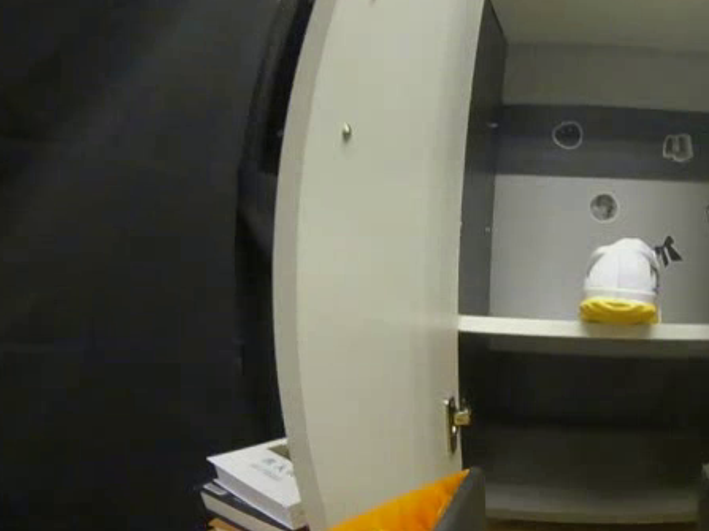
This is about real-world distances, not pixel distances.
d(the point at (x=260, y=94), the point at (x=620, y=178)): 728 mm
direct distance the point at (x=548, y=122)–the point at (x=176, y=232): 644 mm
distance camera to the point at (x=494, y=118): 650 mm
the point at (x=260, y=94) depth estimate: 986 mm
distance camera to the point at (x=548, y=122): 669 mm
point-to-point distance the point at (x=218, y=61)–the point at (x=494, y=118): 579 mm
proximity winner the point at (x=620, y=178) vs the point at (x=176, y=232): the point at (x=620, y=178)
